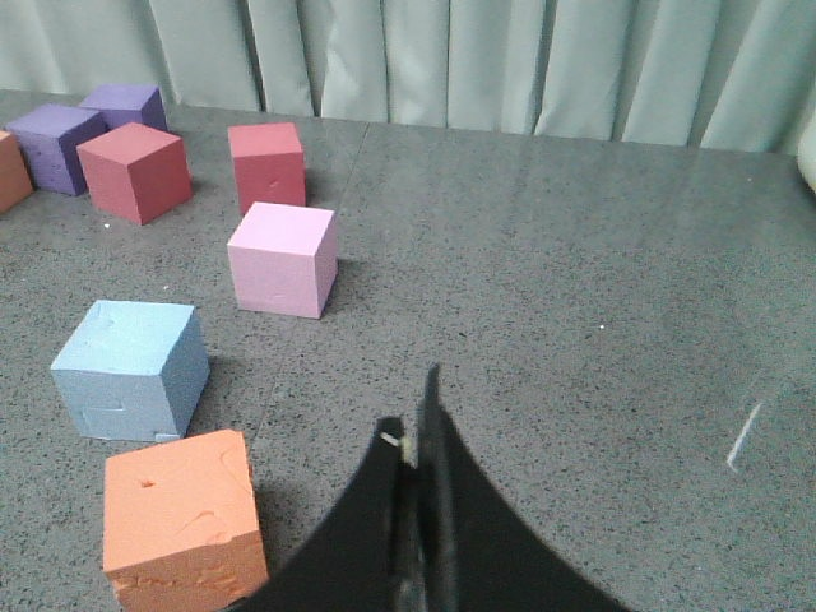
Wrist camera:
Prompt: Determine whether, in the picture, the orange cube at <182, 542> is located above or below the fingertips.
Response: Below.

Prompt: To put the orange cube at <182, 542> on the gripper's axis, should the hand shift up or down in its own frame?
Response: Down.

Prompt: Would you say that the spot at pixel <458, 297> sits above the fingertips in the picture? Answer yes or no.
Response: Yes.

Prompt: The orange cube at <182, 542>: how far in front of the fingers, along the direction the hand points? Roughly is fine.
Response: Around 0.12 m.

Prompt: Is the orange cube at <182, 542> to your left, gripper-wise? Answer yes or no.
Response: Yes.

